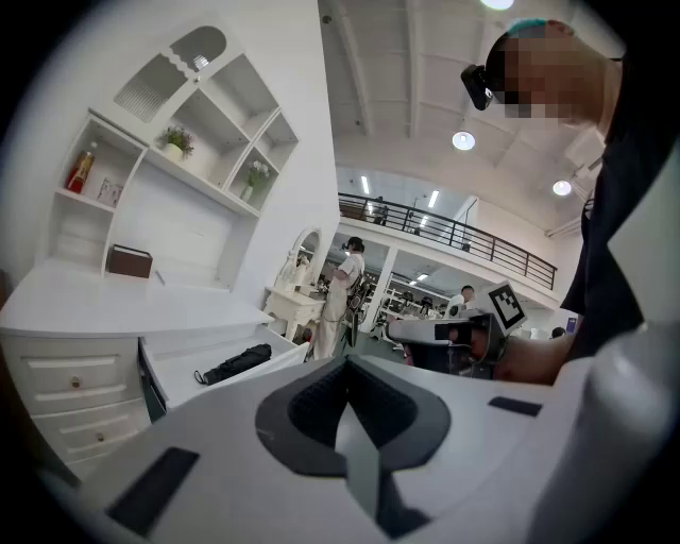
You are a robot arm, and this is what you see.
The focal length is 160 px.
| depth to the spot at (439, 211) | 516.1 centimetres |
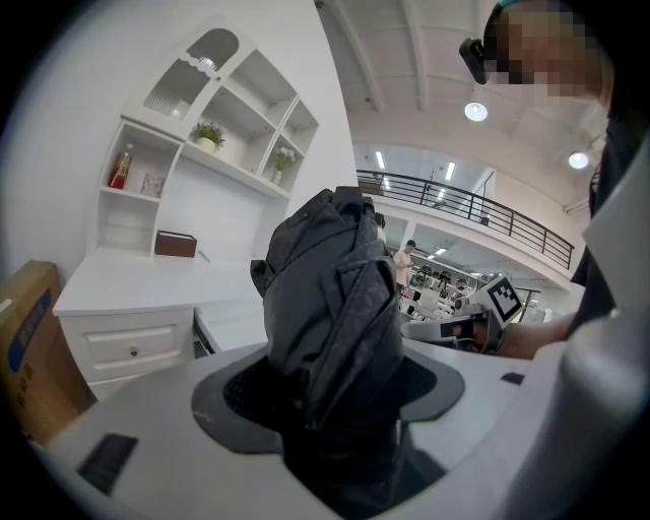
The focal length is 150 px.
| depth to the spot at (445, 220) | 329.0 centimetres |
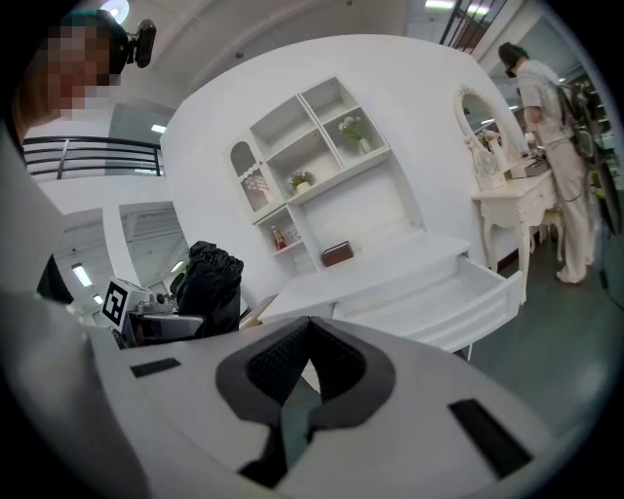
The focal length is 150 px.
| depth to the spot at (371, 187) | 97.1 centimetres |
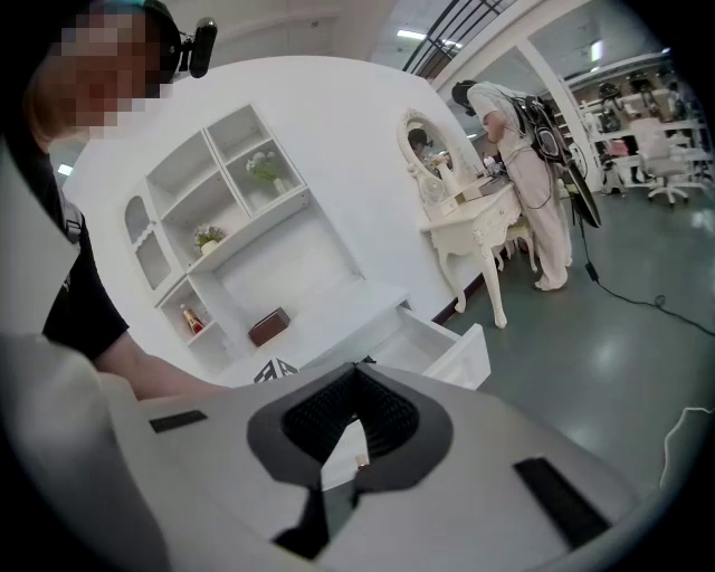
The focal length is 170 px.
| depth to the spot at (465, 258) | 129.0 centimetres |
